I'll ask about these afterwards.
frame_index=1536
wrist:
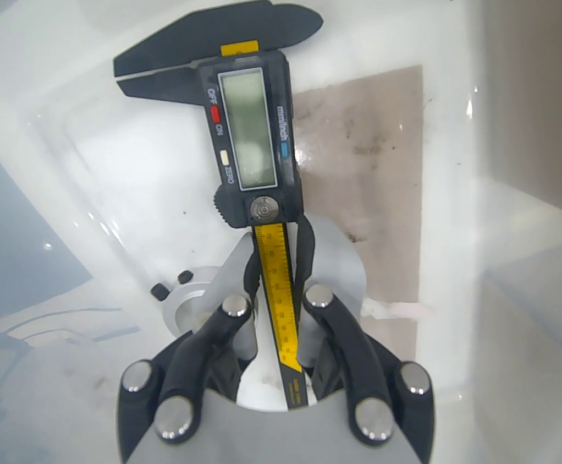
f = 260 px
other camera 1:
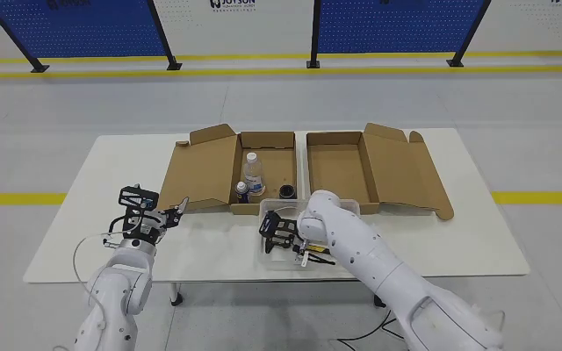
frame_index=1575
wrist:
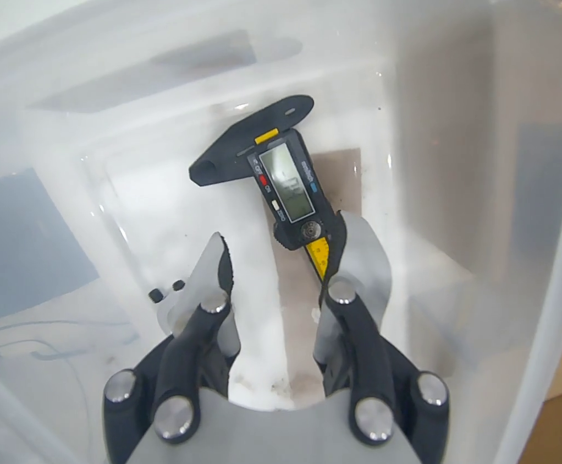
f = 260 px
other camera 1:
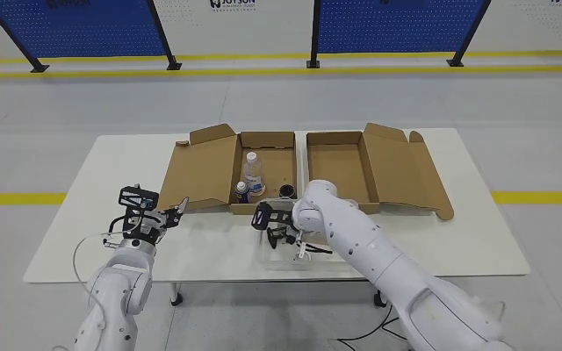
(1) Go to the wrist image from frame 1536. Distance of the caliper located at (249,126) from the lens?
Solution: 8.6 cm
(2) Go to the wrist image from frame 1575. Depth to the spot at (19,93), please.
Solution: 12.4 cm
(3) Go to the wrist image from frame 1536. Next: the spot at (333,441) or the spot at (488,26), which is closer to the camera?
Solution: The spot at (333,441)
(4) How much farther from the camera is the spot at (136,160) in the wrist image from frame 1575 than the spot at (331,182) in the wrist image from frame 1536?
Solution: 2.6 cm
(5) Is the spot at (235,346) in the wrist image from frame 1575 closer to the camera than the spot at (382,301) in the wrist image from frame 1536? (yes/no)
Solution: Yes
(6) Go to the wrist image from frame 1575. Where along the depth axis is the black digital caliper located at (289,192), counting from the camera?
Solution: 11.8 cm
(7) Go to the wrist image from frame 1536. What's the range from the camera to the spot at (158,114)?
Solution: 10.1 cm
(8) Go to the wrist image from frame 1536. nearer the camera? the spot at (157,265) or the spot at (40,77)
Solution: The spot at (40,77)
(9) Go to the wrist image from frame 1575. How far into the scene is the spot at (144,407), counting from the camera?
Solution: 6.3 cm
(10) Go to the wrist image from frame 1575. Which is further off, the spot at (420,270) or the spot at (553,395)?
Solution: The spot at (553,395)
